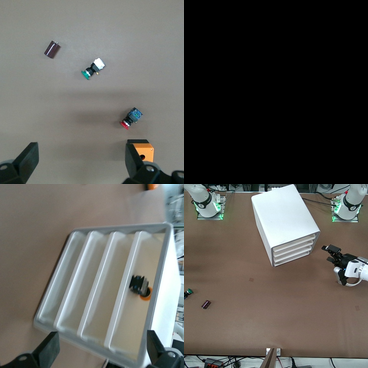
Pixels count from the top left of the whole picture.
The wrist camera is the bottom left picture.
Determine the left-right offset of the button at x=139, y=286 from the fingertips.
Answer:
6.5 centimeters right, more or less.
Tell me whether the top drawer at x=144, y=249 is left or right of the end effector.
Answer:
The answer is right.
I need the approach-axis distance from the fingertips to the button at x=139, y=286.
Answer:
About 15.4 centimeters along the axis.
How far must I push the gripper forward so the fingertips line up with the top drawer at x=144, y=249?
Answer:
Roughly 18.9 centimeters.
